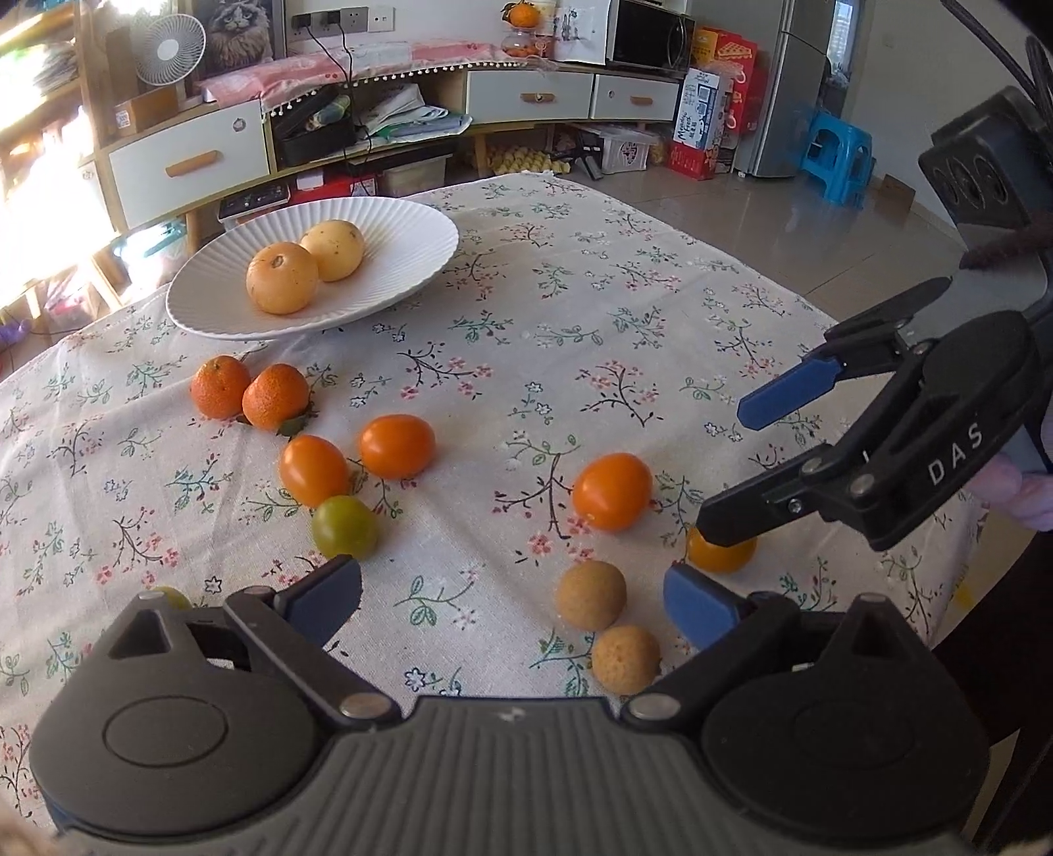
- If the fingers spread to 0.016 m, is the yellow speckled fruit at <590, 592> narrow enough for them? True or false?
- False.
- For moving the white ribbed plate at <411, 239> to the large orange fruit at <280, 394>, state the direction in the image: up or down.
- Down.
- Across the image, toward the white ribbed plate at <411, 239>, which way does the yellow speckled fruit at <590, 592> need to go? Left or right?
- Left.
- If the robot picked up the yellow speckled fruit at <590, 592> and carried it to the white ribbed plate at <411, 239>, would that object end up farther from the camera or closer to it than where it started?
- Farther.
